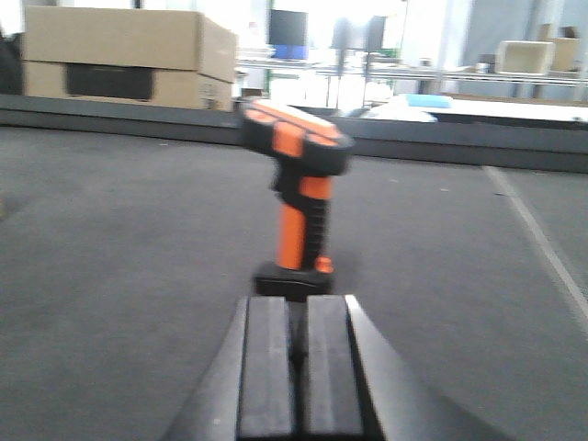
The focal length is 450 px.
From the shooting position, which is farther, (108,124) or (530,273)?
(108,124)

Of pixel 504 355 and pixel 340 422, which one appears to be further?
pixel 504 355

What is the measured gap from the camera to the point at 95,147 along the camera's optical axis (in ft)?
3.327

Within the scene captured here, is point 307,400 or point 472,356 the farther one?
point 472,356

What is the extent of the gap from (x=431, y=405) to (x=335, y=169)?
0.315 m

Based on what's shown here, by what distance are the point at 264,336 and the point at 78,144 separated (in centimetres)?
105.9

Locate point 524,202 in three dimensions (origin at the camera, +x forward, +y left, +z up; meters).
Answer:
(0.748, -0.373, 0.004)

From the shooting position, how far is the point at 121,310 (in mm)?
411

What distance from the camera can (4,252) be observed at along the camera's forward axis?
1.688 feet

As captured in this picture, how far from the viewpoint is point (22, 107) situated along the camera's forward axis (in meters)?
1.172

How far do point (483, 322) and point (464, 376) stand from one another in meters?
0.086

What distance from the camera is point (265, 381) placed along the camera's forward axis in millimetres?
86

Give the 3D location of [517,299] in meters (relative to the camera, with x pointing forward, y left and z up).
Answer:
(0.460, -0.223, -0.095)

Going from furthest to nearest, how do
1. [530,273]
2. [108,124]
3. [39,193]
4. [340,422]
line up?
[108,124], [39,193], [530,273], [340,422]

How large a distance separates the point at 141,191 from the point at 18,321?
0.370m

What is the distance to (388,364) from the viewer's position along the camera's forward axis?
8.9 cm

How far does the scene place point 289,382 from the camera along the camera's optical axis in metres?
0.086

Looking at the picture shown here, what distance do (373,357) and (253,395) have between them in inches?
0.96

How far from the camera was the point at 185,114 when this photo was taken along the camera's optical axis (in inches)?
42.56

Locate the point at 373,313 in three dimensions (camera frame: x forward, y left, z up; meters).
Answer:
(0.419, -0.072, -0.100)

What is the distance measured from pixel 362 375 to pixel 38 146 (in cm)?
109.0

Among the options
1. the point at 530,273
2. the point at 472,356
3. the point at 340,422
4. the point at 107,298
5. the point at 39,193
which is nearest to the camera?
the point at 340,422

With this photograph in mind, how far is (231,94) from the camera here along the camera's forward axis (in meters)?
1.316
